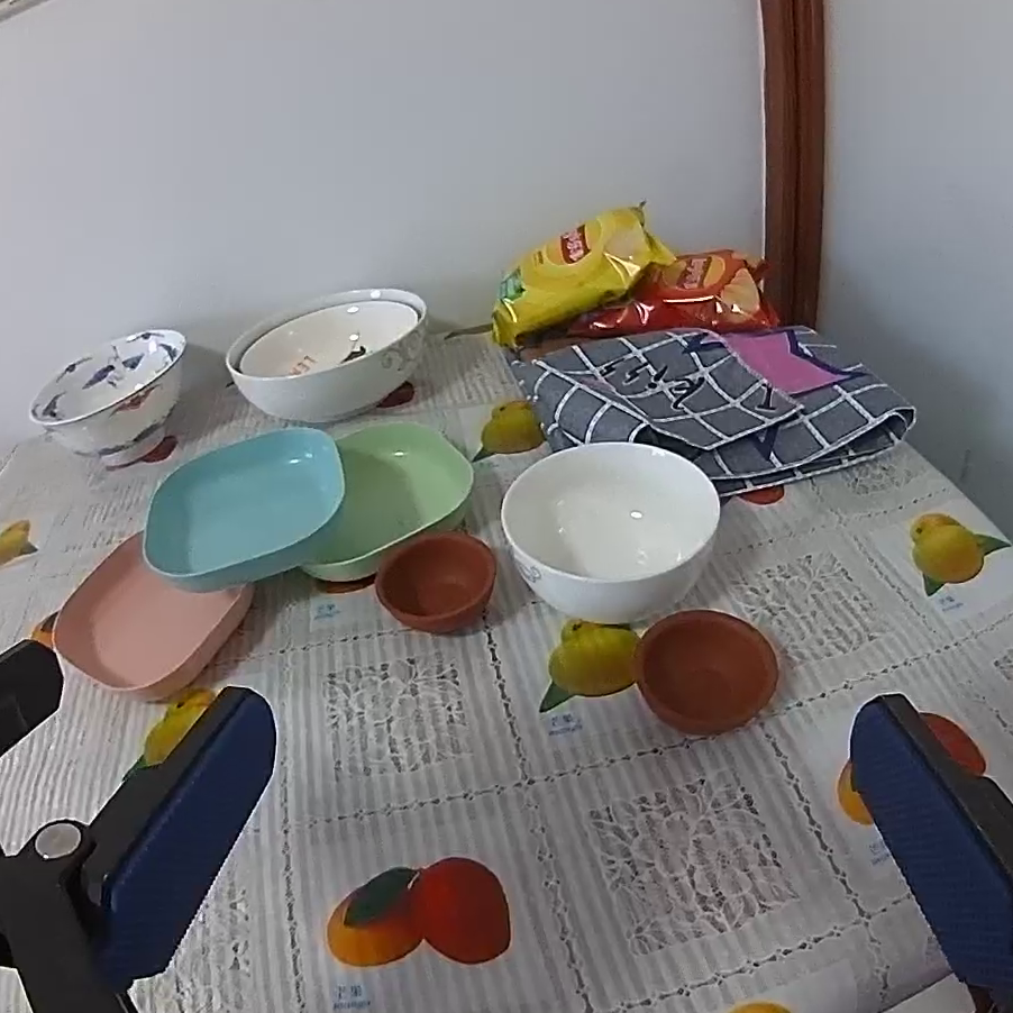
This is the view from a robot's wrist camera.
Looking at this photo, is the red crisp bag at (703, 290) or the plain white round bowl at (609, 528) farther from where the picture was taken?
red crisp bag
Looking at this photo, is the small brown round dish at (709, 675) or the yellow crisp bag at (591, 264) farther from where the picture was taken?
yellow crisp bag
How long do you think the yellow crisp bag at (591, 264) is in metres? Digits only.
0.169
